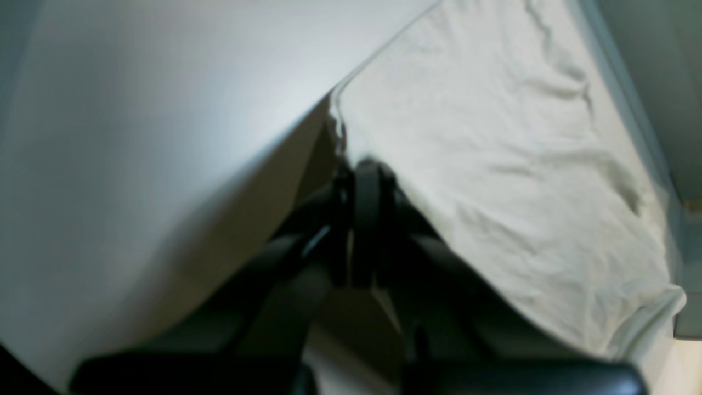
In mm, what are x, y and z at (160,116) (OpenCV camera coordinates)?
(-111, -48, 168)

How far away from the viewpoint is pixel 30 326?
12.9 centimetres

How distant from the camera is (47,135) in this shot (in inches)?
5.60

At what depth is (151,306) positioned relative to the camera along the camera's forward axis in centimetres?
15.2

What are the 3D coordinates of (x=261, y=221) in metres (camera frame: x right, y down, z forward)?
(-0.059, 0.013, 0.185)

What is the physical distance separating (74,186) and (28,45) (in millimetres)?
74

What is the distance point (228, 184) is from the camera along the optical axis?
18.0 centimetres

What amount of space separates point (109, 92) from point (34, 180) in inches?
2.20

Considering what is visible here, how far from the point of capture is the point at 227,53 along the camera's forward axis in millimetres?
192

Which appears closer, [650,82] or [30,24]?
[30,24]

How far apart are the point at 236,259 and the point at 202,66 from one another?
0.120m

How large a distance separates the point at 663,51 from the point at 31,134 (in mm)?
823

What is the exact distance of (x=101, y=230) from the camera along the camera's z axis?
0.482 ft

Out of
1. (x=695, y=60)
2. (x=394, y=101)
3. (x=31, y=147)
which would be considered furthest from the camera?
(x=695, y=60)

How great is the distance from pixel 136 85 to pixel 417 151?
0.634 ft

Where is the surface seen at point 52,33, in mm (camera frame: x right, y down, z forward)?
(-156, -86, 149)

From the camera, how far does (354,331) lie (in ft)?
0.665

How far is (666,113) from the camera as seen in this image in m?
0.574

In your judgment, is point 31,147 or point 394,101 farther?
point 394,101

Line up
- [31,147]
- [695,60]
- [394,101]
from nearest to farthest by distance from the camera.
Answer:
[31,147] < [394,101] < [695,60]

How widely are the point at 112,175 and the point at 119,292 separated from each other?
0.060 metres

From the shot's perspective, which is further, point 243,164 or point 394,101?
point 394,101

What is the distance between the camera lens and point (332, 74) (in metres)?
0.229
